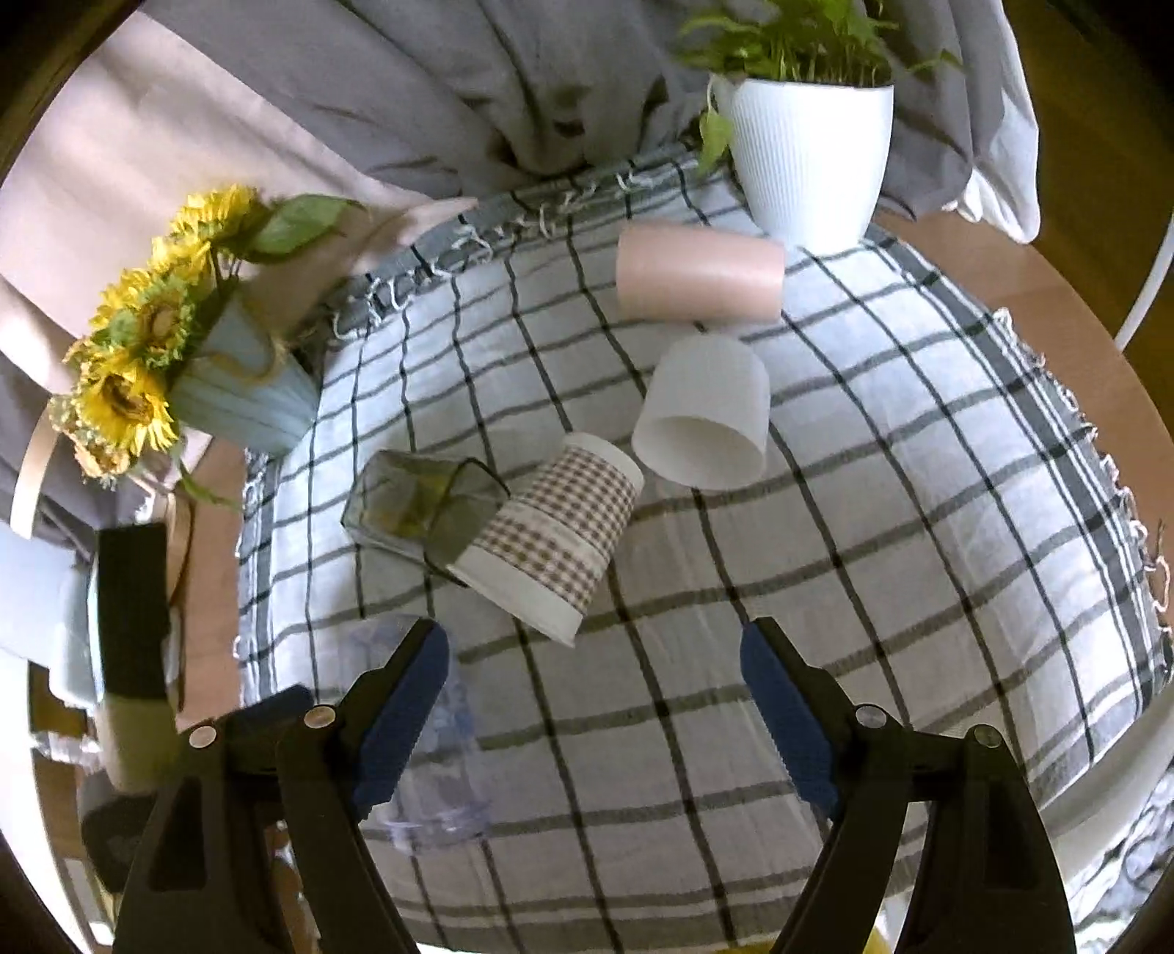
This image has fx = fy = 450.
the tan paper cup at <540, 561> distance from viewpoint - 18.9 cm
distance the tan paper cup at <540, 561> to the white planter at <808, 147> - 30.8 cm
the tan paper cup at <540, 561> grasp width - 5.4 cm
